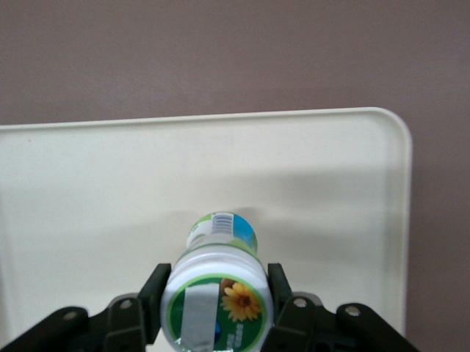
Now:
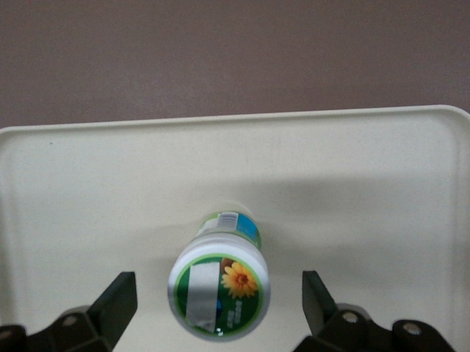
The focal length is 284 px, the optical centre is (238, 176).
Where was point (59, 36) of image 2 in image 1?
[34, 43]
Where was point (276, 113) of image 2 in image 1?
[228, 114]
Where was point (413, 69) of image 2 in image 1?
[351, 74]
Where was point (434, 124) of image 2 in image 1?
[369, 123]
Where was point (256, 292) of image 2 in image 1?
moved
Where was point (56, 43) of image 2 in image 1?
[31, 50]
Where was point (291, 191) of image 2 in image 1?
[244, 183]
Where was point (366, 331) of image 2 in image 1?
on the gripper
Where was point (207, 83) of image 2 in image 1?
[168, 87]
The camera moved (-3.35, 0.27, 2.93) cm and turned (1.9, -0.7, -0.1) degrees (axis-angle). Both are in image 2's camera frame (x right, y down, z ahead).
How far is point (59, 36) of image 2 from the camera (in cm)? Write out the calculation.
In image 1: (34, 43)
Lens distortion: small
Without the rotation = (34, 43) rotated by (-1.9, 0.7, 0.1) degrees = (42, 55)
Shift in y = 55 - 36 = 19 px
Pixels from centre = 55 - 176 = -121 px
Depth = (focal length * move down - pixels from centre * move ahead) / shift = (284 * 0.27 - (-121) * 2.93) / 19 = (76.68 - (-354.53)) / 19 = 431.21 / 19 = 22.7 cm
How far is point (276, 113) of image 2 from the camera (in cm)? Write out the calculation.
In image 1: (228, 114)
Lens distortion: small
Without the rotation = (228, 114) rotated by (-1.9, 0.7, 0.1) degrees = (232, 124)
Shift in x = 232 - 276 = -44 px
Pixels from centre = 232 - 238 = -6 px
Depth = (focal length * move right - pixels from centre * move ahead) / shift = (284 * (-3.35) - (-6) * 2.93) / (-44) = (-951.4 - (-17.58)) / (-44) = -933.82 / (-44) = 21.2 cm
